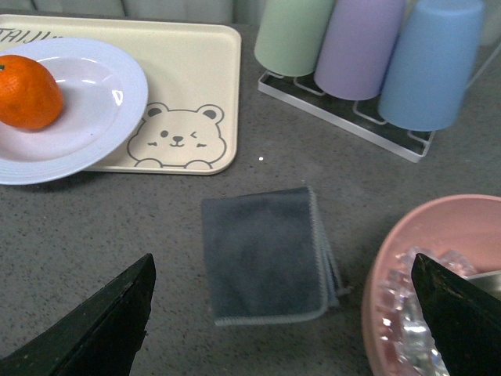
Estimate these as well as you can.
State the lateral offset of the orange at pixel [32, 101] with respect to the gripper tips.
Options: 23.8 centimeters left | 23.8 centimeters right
23.8 centimeters left
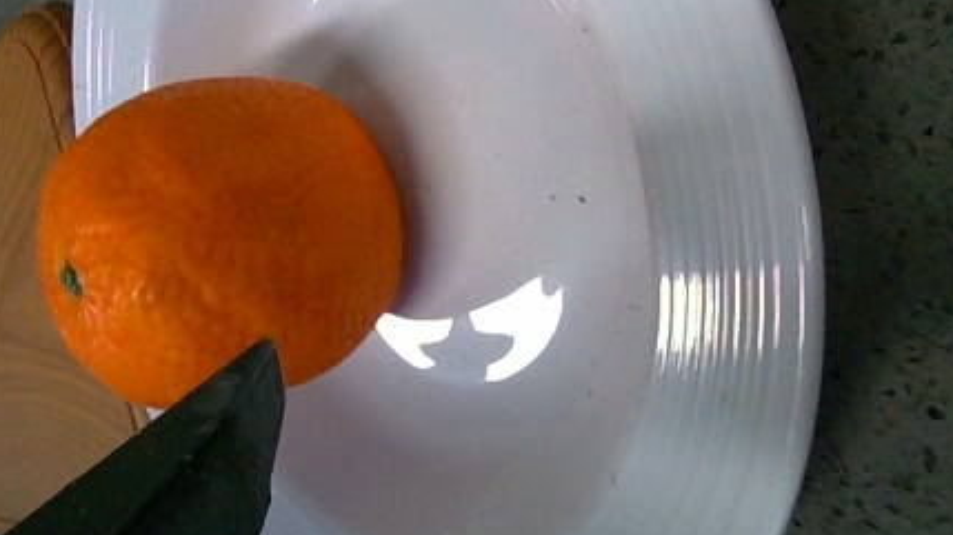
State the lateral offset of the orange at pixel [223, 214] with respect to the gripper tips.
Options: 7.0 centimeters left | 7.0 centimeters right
7.0 centimeters left
